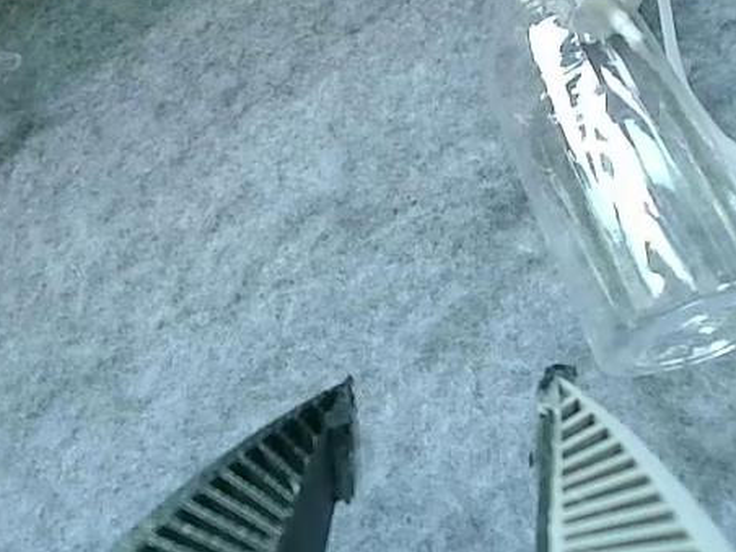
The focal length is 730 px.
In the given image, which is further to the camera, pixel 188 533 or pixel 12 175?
pixel 12 175

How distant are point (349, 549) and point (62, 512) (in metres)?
0.08

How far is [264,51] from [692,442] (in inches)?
7.10

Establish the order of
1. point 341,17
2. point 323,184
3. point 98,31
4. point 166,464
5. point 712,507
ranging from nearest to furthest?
1. point 712,507
2. point 166,464
3. point 323,184
4. point 341,17
5. point 98,31

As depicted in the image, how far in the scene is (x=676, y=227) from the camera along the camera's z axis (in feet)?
0.49

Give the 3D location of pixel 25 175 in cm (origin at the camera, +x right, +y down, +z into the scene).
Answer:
(-12.1, -3.6, 26.4)

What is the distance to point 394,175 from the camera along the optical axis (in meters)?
0.21

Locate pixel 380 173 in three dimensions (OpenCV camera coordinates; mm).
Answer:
(4, -30, 215)

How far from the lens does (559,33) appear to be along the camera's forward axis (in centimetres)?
17.9

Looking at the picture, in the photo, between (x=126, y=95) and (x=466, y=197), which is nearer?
(x=466, y=197)

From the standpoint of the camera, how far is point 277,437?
0.362ft

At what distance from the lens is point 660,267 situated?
0.486ft

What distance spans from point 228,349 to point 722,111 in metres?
0.14

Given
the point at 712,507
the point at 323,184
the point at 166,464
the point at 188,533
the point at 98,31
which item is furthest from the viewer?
the point at 98,31

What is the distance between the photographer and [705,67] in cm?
19.7

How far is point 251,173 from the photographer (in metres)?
0.23

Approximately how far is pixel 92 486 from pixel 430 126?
5.43 inches

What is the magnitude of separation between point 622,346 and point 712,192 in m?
0.04

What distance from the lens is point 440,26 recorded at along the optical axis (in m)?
0.23

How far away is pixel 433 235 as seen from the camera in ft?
0.66

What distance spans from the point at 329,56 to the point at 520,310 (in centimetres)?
11.2

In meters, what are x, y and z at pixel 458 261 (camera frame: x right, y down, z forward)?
(0.024, -0.004, 0.194)

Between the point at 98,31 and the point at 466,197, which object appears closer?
the point at 466,197
